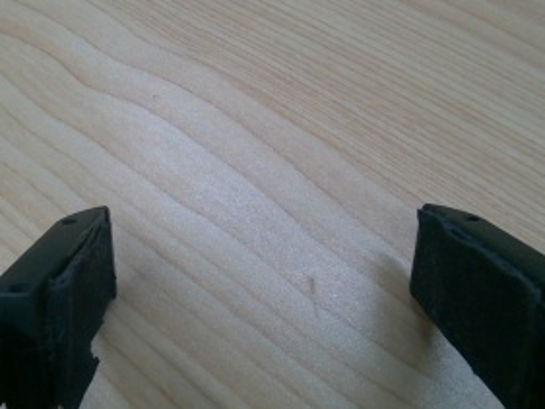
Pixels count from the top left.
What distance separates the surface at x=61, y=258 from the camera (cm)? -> The camera is 6.4 cm from the surface at x=61, y=258.
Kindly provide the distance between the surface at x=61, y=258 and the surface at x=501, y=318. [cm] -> About 7.0 cm, straight-line.
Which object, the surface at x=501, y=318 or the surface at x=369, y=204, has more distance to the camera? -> The surface at x=369, y=204 is farther.
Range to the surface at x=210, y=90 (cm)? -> The camera is 13.5 cm from the surface at x=210, y=90.
